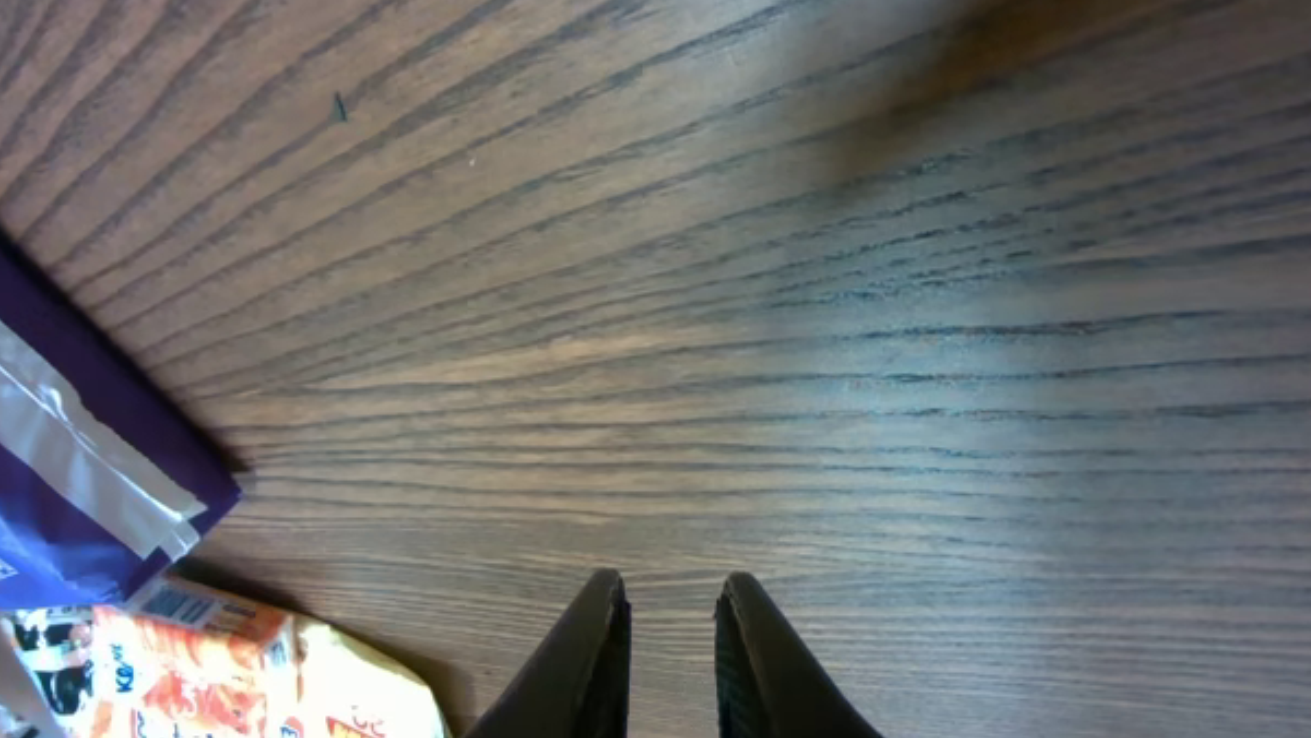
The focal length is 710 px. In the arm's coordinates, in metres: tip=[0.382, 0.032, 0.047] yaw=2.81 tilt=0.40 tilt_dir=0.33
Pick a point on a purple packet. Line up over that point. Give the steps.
Purple packet: pixel (103, 483)
Spot straight below the gripper: (758, 369)
Gap right in the image ≈ -0.177 m
Gap up in the image ≈ -0.066 m
Image right, in the arm's axes = (cos(yaw), sin(yaw)) = (cos(2.81), sin(2.81)) = (-0.946, 0.326)
Image up, in the arm's axes = (-sin(yaw), cos(yaw)) = (-0.326, -0.946)
Move = gap right × image right + gap up × image up = -0.177 × (-0.946, 0.326) + (-0.066) × (-0.326, -0.946) = (0.189, 0.005) m
Goal = tip + move = (0.382, 0.032) + (0.189, 0.005) = (0.571, 0.037) m
Length of the move = √(0.189² + 0.005²) = 0.189 m
Lined up before moving (within 0.02 m)? 0.189 ≥ 0.02, so no
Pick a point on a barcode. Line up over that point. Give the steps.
Barcode: pixel (173, 605)
Spot straight below the gripper: (758, 369)
Gap right in the image ≈ -0.220 m
Gap up in the image ≈ -0.166 m
Image right, in the arm's axes = (cos(yaw), sin(yaw)) = (cos(2.81), sin(2.81)) = (-0.946, 0.326)
Image up, in the arm's axes = (-sin(yaw), cos(yaw)) = (-0.326, -0.946)
Move = gap right × image right + gap up × image up = -0.220 × (-0.946, 0.326) + (-0.166) × (-0.326, -0.946) = (0.262, 0.085) m
Goal = tip + move = (0.382, 0.032) + (0.262, 0.085) = (0.644, 0.117) m
Length of the move = √(0.262² + 0.085²) = 0.275 m
Lined up before moving (within 0.02 m)? 0.275 ≥ 0.02, so no
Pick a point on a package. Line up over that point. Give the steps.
Package: pixel (202, 669)
Spot straight below the gripper: (758, 369)
Gap right in the image ≈ -0.199 m
Gap up in the image ≈ -0.180 m
Image right, in the arm's axes = (cos(yaw), sin(yaw)) = (cos(2.81), sin(2.81)) = (-0.946, 0.326)
Image up, in the arm's axes = (-sin(yaw), cos(yaw)) = (-0.326, -0.946)
Move = gap right × image right + gap up × image up = -0.199 × (-0.946, 0.326) + (-0.180) × (-0.326, -0.946) = (0.247, 0.105) m
Goal = tip + move = (0.382, 0.032) + (0.247, 0.105) = (0.629, 0.137) m
Length of the move = √(0.247² + 0.105²) = 0.268 m
Lined up before moving (within 0.02 m)? 0.268 ≥ 0.02, so no
